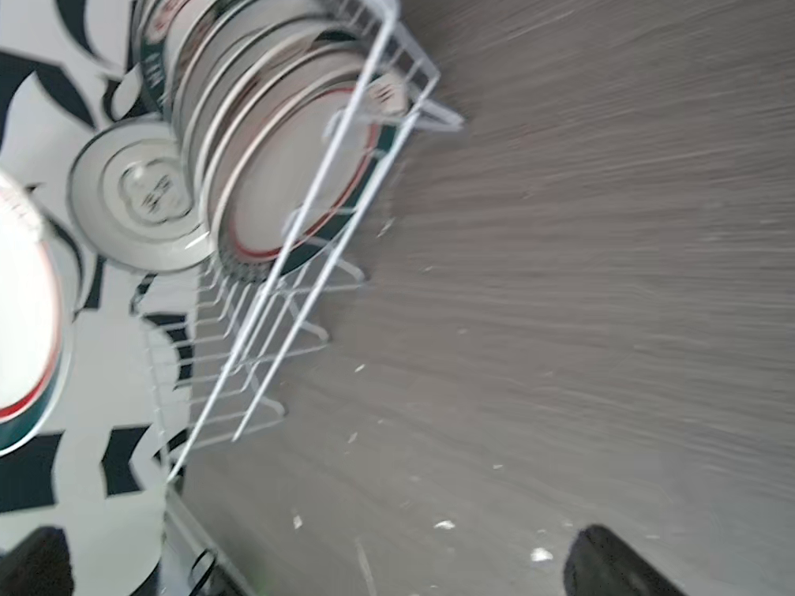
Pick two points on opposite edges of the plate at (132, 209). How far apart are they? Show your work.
Actual span ~ 17.4 cm
Edge pixels: (106, 130), (157, 271)
Span in pixels = sqrt((157 - 106)**2 + (271 - 130)**2) = 150 px
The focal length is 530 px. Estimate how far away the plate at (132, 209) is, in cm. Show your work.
Depth = focal length * actual span / span in pixels = 530 * 17.4 / 150 = 61.5 cm
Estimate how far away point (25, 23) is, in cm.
74.0
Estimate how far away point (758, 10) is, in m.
0.24
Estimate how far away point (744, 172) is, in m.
0.24
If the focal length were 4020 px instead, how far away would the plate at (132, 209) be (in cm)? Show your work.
Depth = focal length * actual span / span in pixels = 4020 * 17.4 / 150 = 466.3 cm
